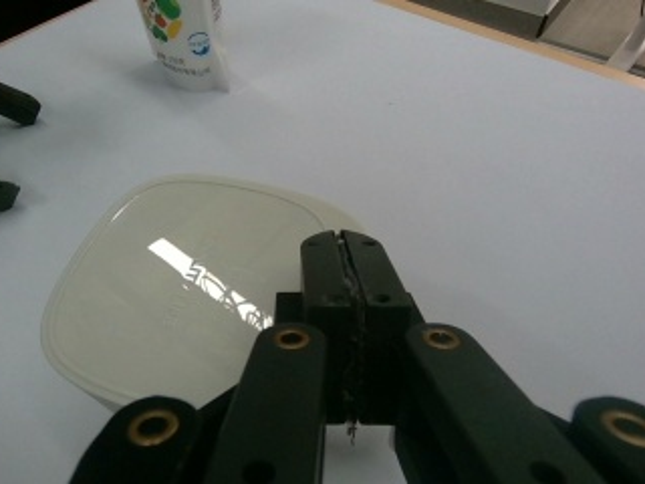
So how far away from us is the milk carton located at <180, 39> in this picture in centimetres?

32.6 centimeters.

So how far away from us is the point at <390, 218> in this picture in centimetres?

27.7 centimeters.

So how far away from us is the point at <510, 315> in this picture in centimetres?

23.7 centimeters.

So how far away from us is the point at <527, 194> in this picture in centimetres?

28.6 centimeters.

